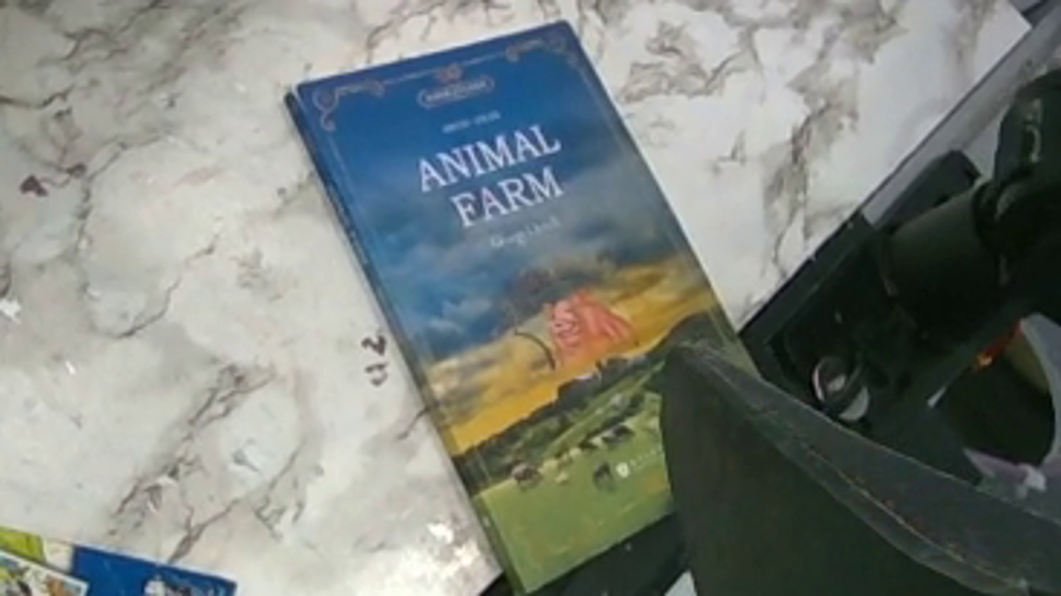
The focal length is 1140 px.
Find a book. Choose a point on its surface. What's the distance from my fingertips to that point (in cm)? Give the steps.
Where the fingertips would meet: at (322, 372), depth ~ 14.9 cm
Book: at (533, 273), depth ~ 45.6 cm
Forward = object depth - fingertip depth = 45.6 - 14.9 = 30.7 cm
Right of the fingertips ~ 7.1 cm
Down from the fingertips ~ -0.1 cm
Distance = sqrt(forward**2 + right**2 + down**2) = sqrt(30.7**2 + 7.1**2 + (-0.1)**2) = 31.5 cm
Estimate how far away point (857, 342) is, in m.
0.514
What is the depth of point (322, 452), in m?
0.400
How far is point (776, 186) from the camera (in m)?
0.549
